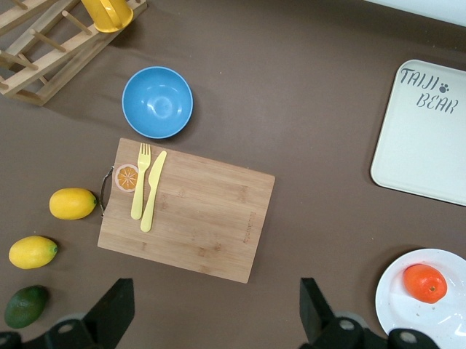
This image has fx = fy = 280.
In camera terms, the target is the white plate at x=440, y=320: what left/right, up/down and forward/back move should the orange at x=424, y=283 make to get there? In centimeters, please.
right: 6; down: 10; forward: 4
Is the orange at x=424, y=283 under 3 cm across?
no
